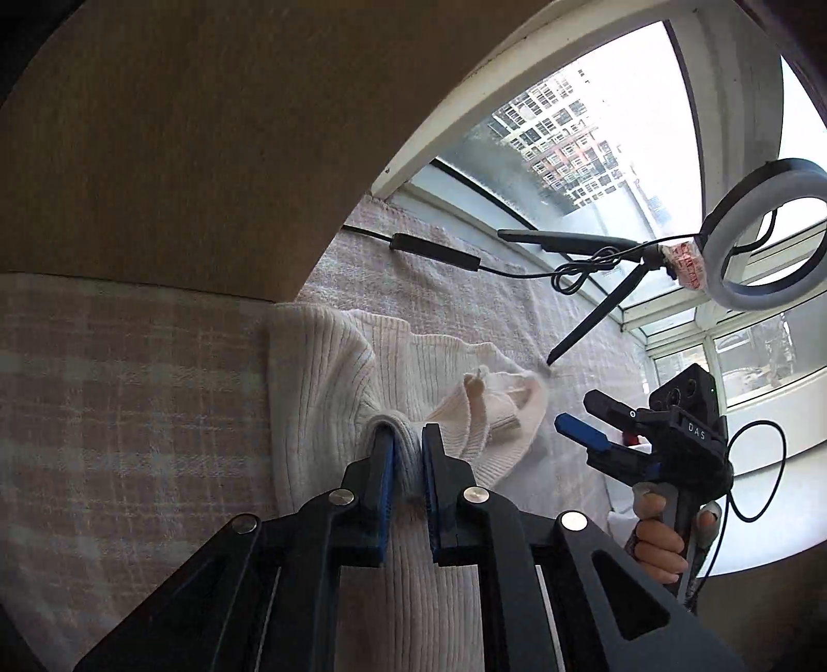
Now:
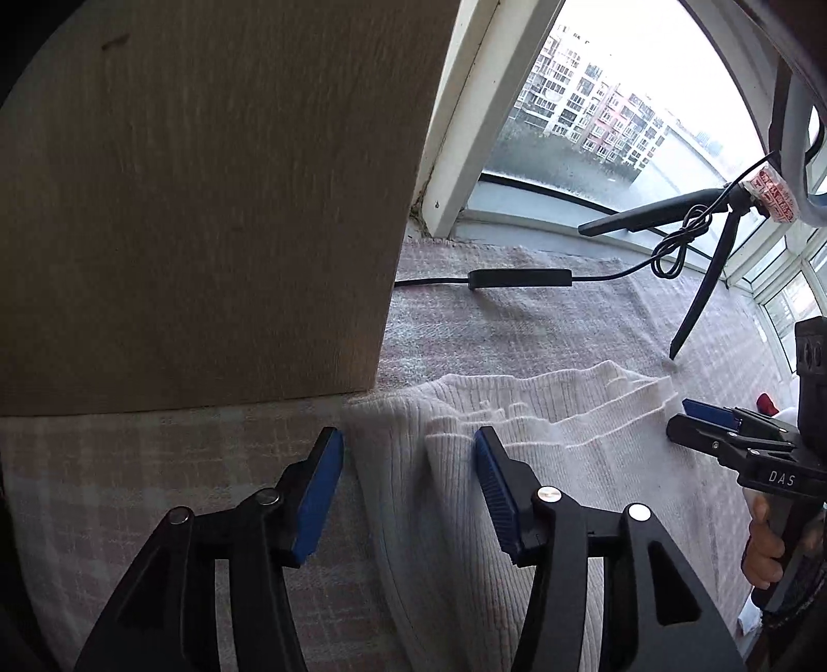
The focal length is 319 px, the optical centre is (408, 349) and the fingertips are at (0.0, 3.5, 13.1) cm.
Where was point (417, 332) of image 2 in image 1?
[338, 268]
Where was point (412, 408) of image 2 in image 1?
[328, 322]
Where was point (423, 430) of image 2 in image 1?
[333, 343]
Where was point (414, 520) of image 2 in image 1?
[311, 419]
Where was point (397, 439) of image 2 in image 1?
[312, 344]
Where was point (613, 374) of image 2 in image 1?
[492, 355]
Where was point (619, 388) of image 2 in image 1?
[494, 368]
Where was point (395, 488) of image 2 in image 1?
[301, 387]
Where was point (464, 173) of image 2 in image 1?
[421, 154]
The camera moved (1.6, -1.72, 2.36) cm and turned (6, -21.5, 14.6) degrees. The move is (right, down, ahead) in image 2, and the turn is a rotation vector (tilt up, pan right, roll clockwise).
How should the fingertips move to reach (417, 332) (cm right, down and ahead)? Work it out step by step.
In image 1: (338, 268)
Lens distortion: too large to triangulate
Depth by eye ≈ 17.7 cm
Right of the camera = (x − centre x) × depth / focal length = (417 − 408) × 17.7 / 319 = 0.5 cm
Down from the camera = (y − centre y) × depth / focal length = (332 − 349) × 17.7 / 319 = -0.9 cm
Offset = (right, down, depth) − fingertips = (0.5, -0.9, 17.7) − (0.0, 3.5, 13.1) = (0.5, -4.4, 4.6) cm
Between the fingers? no
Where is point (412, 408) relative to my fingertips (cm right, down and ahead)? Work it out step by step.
In image 1: (328, 322)
Lens distortion: small
With the camera's turn undone = (328, 322) rotated by (-6, 21.5, -14.6) degrees = (449, 361)
Shift in y = 361 − 408 = -47 px
Pixels from centre = 361 − 349 = 12 px
Depth = (focal length × move down − pixels from centre × move ahead) / shift = (319 × (-1.72) − 12 × 2.36) / (-47) = (-548.68 − 28.32) / (-47) = -577 / (-47) = 12.3 cm
Right of the camera = (x − centre x) × depth / focal length = (412 − 408) × 12.3 / 319 = 0.2 cm
Down from the camera = (y − centre y) × depth / focal length = (408 − 349) × 12.3 / 319 = 2.3 cm
Offset = (right, down, depth) − fingertips = (0.2, 2.3, 12.3) − (0.0, 3.5, 13.1) = (0.2, -1.2, -0.8) cm
Between the fingers? maybe
